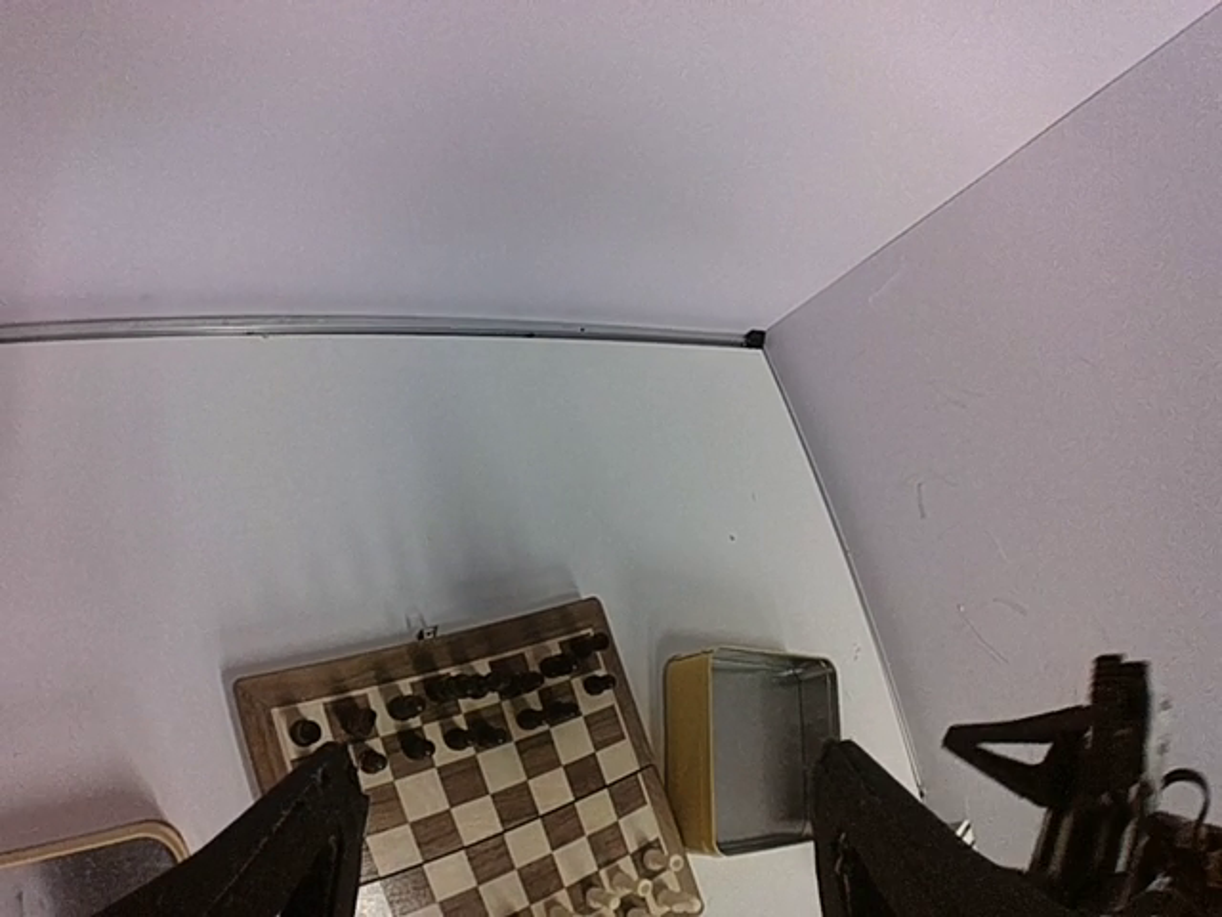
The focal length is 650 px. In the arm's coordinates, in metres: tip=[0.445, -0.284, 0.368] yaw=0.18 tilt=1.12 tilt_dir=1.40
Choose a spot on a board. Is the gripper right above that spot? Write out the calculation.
Board: at (510, 830)
Going straight down, the gripper lands at: (263, 776)
Error right in the image: about 0.165 m
Error up in the image: about -0.018 m
Image right, in the arm's axes = (cos(yaw), sin(yaw)) = (cos(0.18), sin(0.18)) = (0.984, 0.179)
Image up, in the arm's axes = (-sin(yaw), cos(yaw)) = (-0.179, 0.984)
Move = error right * image right + error up * image up = 0.165 * (0.984, 0.179) + (-0.018) * (-0.179, 0.984) = (0.166, 0.012) m
Target = tip + move = (0.445, -0.284) + (0.166, 0.012) = (0.611, -0.272) m
Length of the move = sqrt(0.166^2 + 0.012^2) = 0.166 m
Lined up (within 0.02 m)? 0.166 >= 0.02, so no
